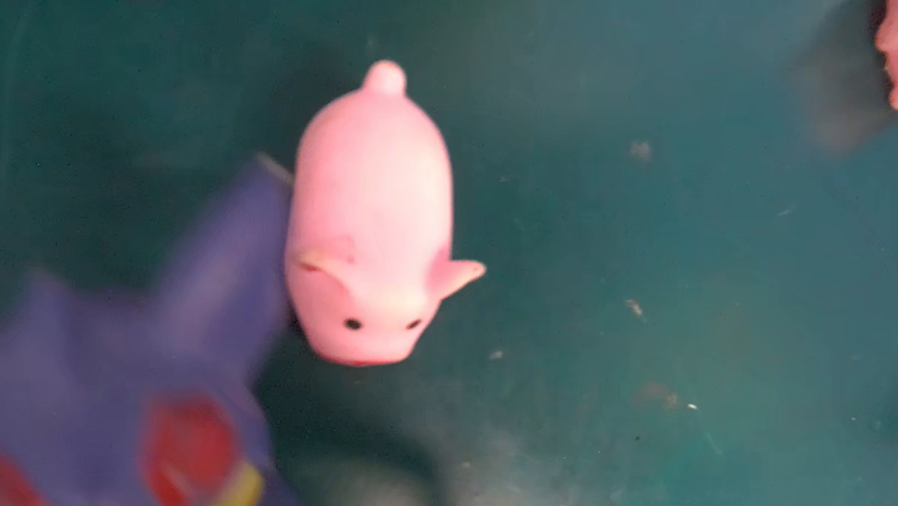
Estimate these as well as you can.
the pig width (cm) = 3.1
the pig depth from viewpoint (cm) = 8.4
